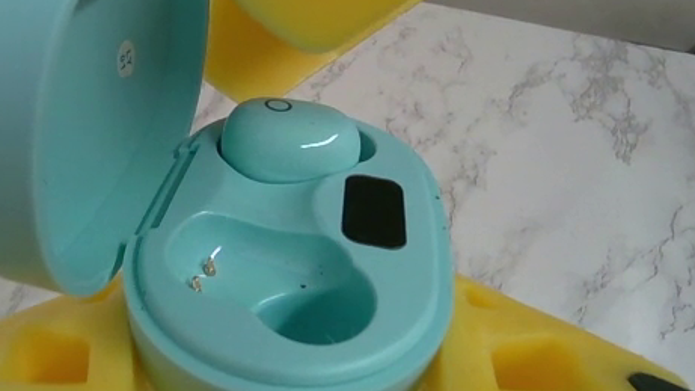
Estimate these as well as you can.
The teal earbud seen at <278, 141> — how wide is it in reality (centimetres)? Return JSON.
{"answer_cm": 2.2}
How far is the lid seen at <80, 79> from me, looking through this camera (centimetres)? Return JSON.
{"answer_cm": 7.2}
How far is the teal charging case seen at <288, 305> from where the picture was taken (centimetres)? Return JSON.
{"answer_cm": 7.2}
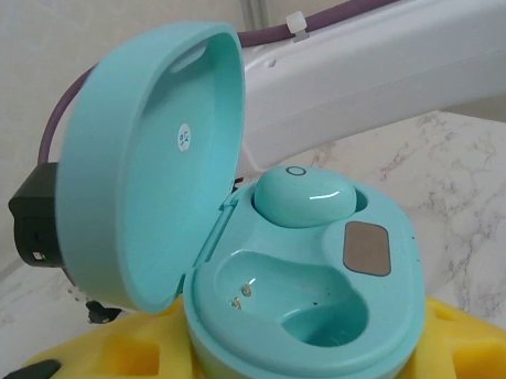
How far is the teal earbud seen at <294, 197> from me, looking through this camera (centimetres)? Return JSON.
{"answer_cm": 9.2}
How far is the teal charging case seen at <307, 316> from where the picture was taken (centimetres)? Return JSON.
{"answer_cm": 7.3}
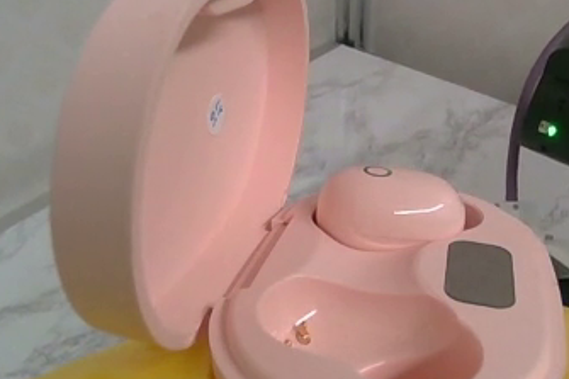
How far is the lid seen at <126, 199> from me, looking through this camera (centimetres)? Return JSON.
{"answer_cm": 6.7}
How far is the small pink plastic earbud seen at <372, 208> from where the picture was taken (centimetres)? Return JSON.
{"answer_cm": 10.1}
